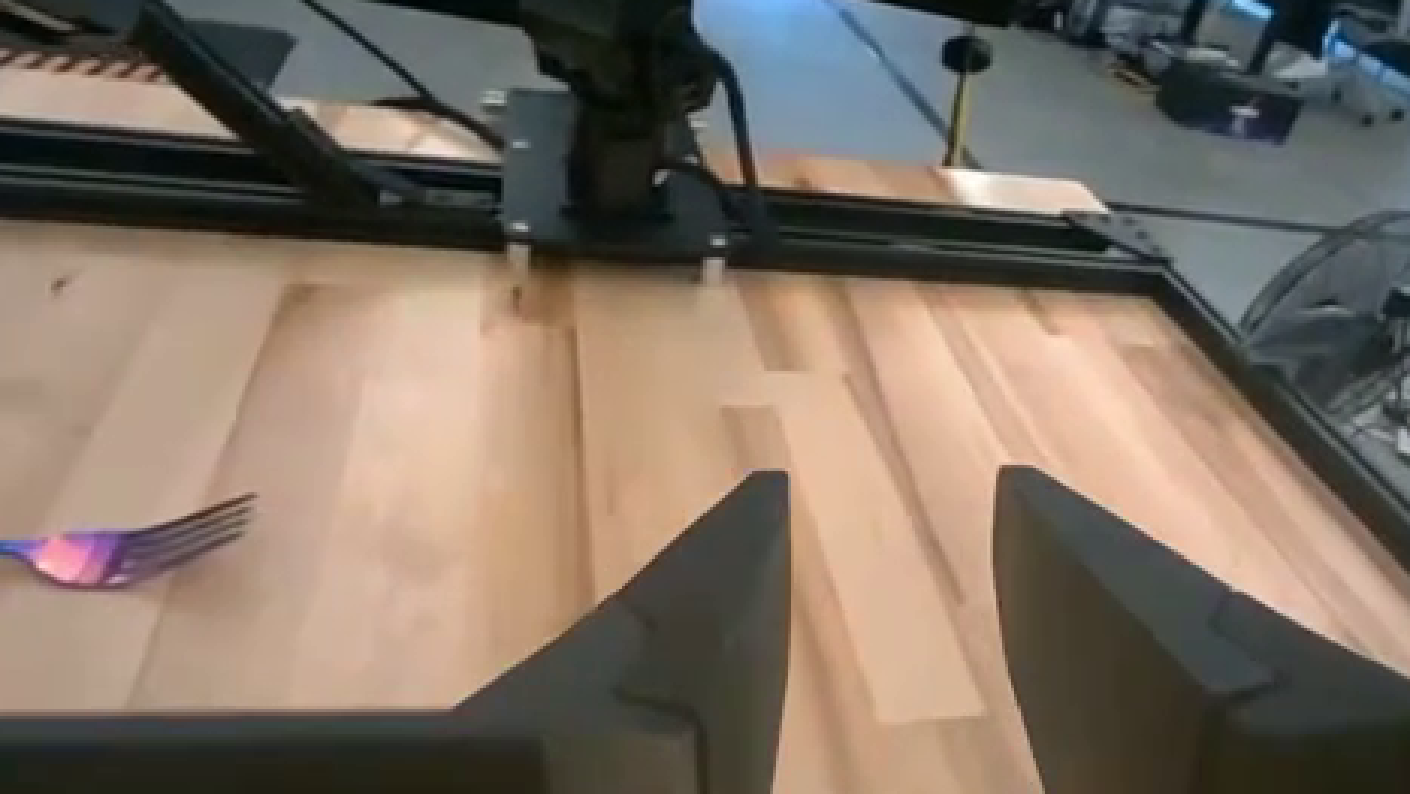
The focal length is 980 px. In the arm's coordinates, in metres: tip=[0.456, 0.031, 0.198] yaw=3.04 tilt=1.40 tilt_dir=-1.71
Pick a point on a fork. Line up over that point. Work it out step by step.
Fork: pixel (73, 550)
Going straight down, the gripper lands: below the picture
Gap right in the picture ≈ -0.219 m
Gap up in the picture ≈ 0.158 m
Picture right, in the arm's axes = (cos(yaw), sin(yaw)) = (cos(3.04), sin(3.04)) = (-0.995, 0.101)
Picture up, in the arm's axes = (-sin(yaw), cos(yaw)) = (-0.101, -0.995)
Move = gap right * picture right + gap up * picture up = -0.219 * (-0.995, 0.101) + 0.158 * (-0.101, -0.995) = (0.202, -0.179) m
New position = tip + move = (0.456, 0.031) + (0.202, -0.179) = (0.658, -0.148) m
Length of the move = sqrt(0.202^2 + (-0.179)^2) = 0.270 m
Lined up before moving (within 0.02 m)? 0.270 >= 0.02, so no
